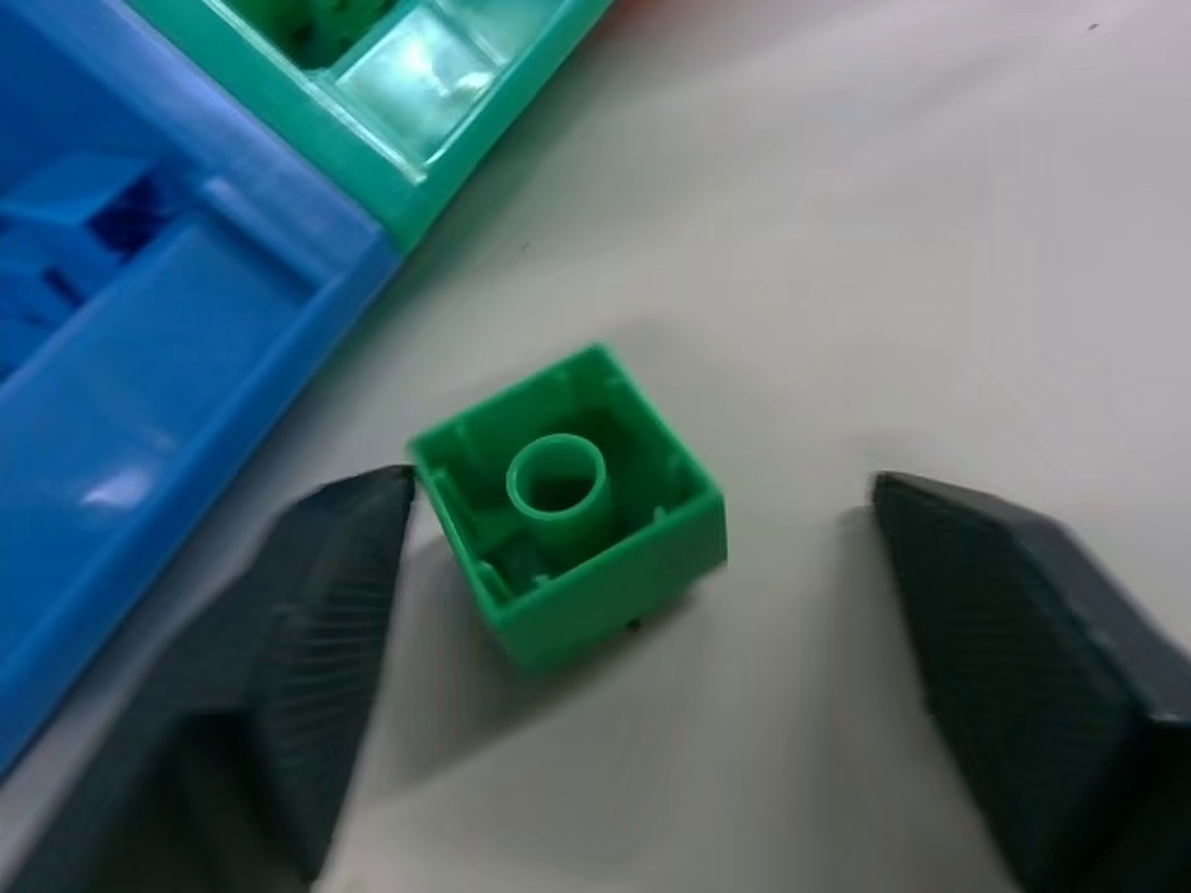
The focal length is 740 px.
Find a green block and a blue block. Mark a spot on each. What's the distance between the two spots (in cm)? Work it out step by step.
Green block: pixel (581, 516), depth ≈ 9.4 cm
Blue block: pixel (200, 270), depth ≈ 10.5 cm
Difference across the image ≈ 6.5 cm
Depth difference = 10.5 − 9.4 = 1.1 cm
Straight-line distance = √(difference across the image² + depth difference²) = √(6.5² + 1.1²) = 6.6 cm
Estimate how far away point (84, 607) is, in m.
0.091
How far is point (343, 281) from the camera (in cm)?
11.2
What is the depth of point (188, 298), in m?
0.104
